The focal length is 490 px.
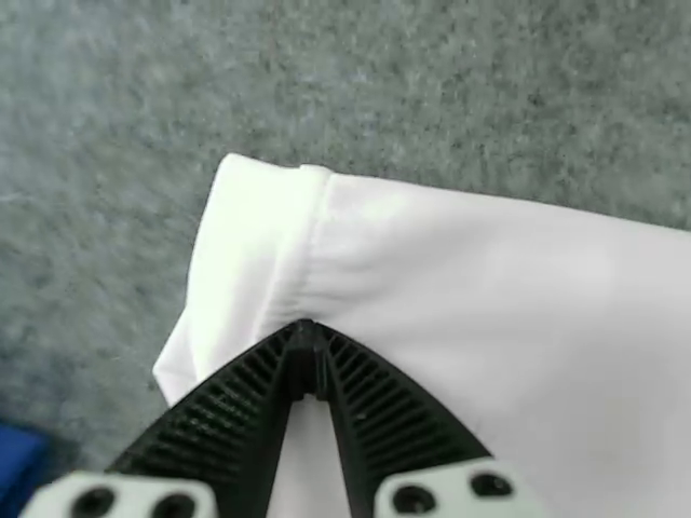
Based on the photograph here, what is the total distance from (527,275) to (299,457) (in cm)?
6.9

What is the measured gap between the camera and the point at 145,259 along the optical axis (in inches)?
4.75

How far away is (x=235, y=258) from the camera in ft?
0.381

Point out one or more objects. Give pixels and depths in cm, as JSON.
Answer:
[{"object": "white shirt", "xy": [486, 281], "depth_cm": 11.8}]

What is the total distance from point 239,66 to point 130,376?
3.18 inches

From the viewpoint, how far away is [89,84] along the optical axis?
12.1 centimetres

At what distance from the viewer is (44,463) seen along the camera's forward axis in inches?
4.64

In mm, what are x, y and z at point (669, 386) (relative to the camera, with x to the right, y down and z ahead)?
(81, 32, 119)

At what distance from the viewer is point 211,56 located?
0.402 feet

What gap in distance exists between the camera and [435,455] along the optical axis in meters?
0.083

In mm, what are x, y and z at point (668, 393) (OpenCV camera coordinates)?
(81, 34, 119)

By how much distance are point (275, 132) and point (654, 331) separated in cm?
10.4

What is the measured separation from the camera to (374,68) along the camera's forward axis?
12.4cm

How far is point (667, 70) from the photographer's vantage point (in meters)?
0.126

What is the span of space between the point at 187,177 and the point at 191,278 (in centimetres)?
2.5
